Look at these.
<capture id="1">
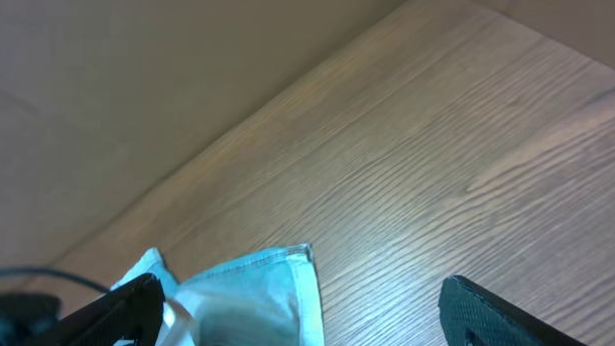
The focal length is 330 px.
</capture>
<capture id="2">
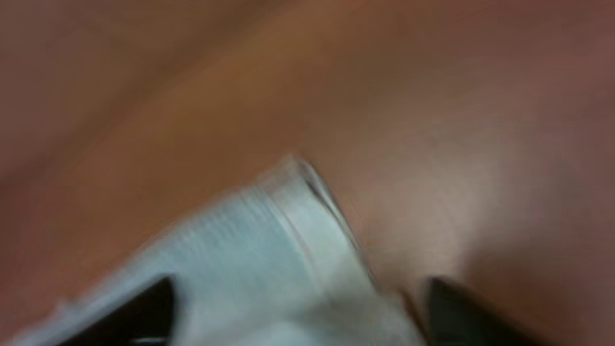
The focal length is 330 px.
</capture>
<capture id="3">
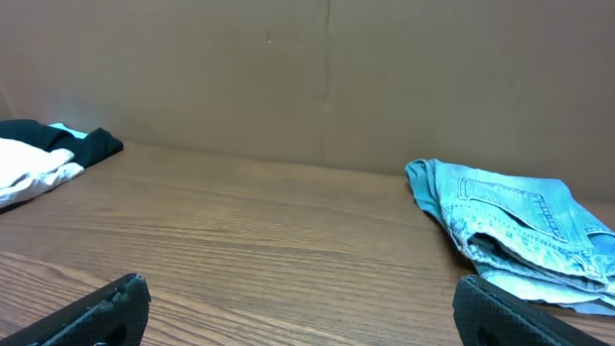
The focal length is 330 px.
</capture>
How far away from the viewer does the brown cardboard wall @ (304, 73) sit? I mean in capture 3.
57.2 cm

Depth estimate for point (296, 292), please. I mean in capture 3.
34.7 cm

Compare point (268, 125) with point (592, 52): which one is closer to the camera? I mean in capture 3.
point (592, 52)

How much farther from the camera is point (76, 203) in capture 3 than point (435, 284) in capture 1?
8.1 cm

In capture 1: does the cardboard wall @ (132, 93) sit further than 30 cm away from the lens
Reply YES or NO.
YES

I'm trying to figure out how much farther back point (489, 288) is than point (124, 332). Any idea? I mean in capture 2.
10.1 cm

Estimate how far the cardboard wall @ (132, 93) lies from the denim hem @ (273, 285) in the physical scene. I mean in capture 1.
37.4 cm

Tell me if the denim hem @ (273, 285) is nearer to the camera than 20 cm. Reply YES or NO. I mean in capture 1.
NO

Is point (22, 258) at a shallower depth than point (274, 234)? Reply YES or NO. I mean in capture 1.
NO

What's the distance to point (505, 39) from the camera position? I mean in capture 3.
48.1 cm

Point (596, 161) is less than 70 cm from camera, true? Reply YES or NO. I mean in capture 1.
YES

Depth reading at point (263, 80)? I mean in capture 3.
59.4 cm

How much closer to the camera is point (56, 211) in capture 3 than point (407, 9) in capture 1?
17.8 cm

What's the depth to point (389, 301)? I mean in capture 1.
42.1 cm

